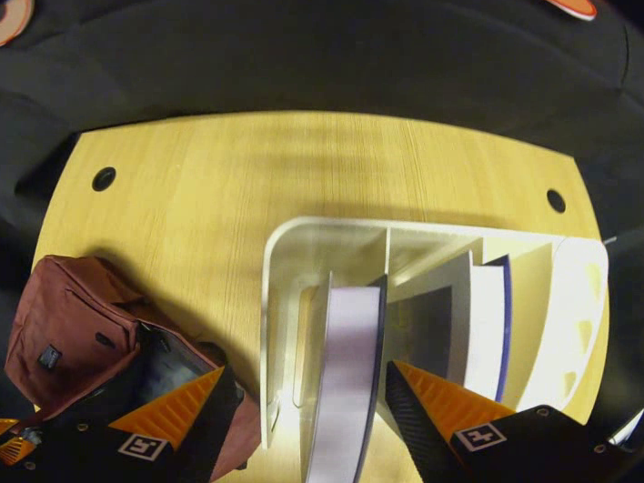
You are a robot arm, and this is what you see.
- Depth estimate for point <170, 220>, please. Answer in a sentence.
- That's 15.7 inches.
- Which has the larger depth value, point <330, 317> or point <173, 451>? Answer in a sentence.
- Point <330, 317> is further away.
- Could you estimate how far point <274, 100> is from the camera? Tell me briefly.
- Depth: 16.3 inches.
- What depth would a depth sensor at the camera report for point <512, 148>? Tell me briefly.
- Looks like 18.4 inches.
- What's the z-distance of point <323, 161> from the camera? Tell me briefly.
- Maybe 17.0 inches.
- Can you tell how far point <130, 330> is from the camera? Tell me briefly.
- Depth: 10.2 inches.
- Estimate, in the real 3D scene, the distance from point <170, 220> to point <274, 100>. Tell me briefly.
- Close to 10.6 inches.
